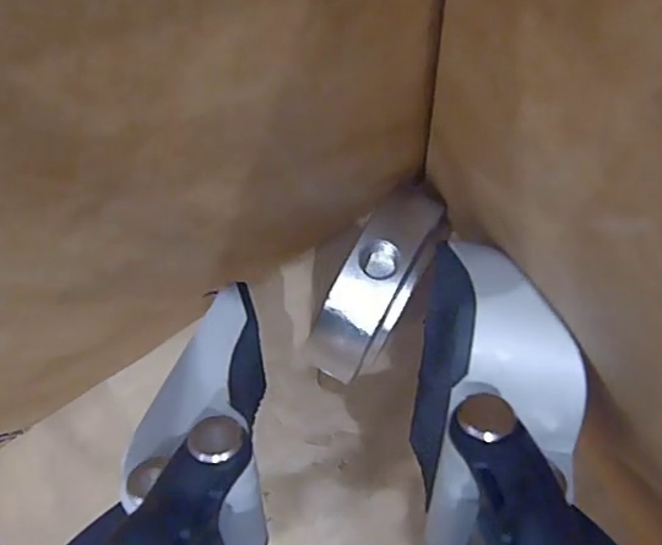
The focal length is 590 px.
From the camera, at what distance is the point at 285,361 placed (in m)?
0.183

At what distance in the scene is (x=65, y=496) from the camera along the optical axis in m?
0.194

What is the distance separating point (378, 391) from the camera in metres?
0.178

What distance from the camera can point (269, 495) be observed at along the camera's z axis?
0.184m

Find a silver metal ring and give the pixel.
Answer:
[375, 293]

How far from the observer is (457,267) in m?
0.112

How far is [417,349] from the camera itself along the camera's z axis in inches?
6.97

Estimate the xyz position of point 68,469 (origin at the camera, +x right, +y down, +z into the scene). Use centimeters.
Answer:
(-8.3, 6.3, 19.4)

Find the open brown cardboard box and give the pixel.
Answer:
(87, 43)

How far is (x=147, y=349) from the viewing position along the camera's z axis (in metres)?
0.184

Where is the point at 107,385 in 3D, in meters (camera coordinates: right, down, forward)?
(-0.070, 0.037, 0.192)

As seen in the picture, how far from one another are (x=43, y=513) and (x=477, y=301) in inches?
6.48

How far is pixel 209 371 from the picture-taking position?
10.4 cm
